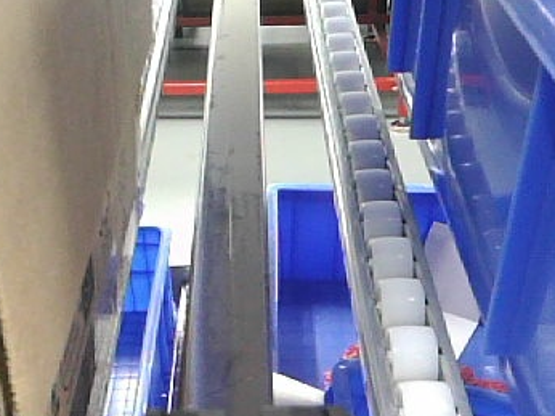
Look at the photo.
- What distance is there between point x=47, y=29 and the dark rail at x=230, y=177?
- 239 mm
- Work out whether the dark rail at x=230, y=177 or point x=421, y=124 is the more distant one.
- Point x=421, y=124
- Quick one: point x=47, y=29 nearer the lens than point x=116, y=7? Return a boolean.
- True
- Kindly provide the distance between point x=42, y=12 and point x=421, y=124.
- 353 mm
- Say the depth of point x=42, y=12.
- 228 mm
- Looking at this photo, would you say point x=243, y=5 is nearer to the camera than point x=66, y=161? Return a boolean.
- False
